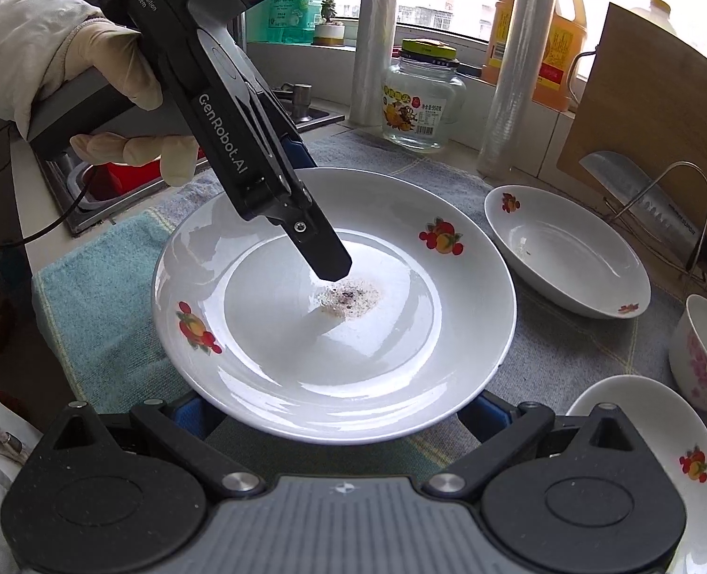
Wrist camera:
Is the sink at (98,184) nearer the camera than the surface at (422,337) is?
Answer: no
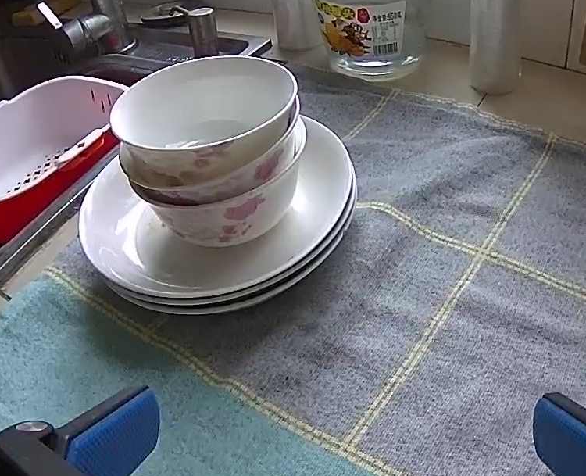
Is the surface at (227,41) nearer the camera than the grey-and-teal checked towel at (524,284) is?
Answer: no
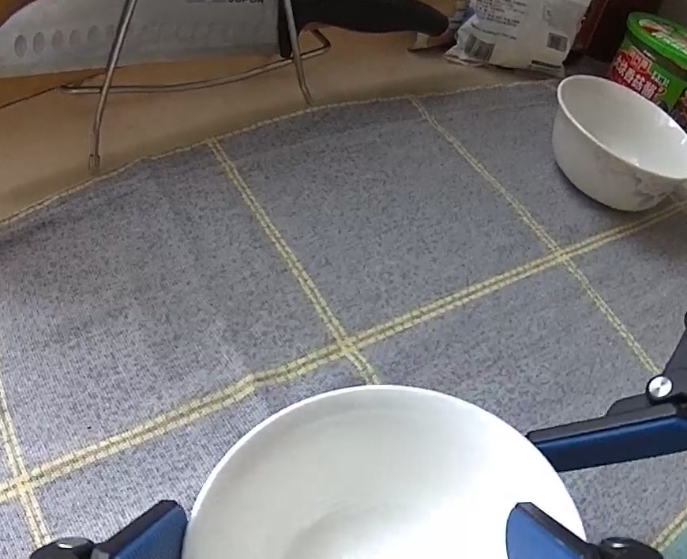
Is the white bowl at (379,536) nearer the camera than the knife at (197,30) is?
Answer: yes
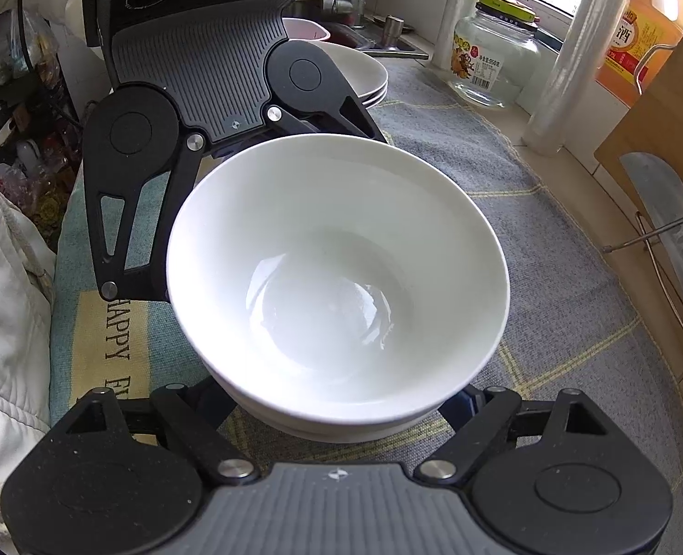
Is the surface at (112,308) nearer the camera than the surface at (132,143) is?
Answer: no
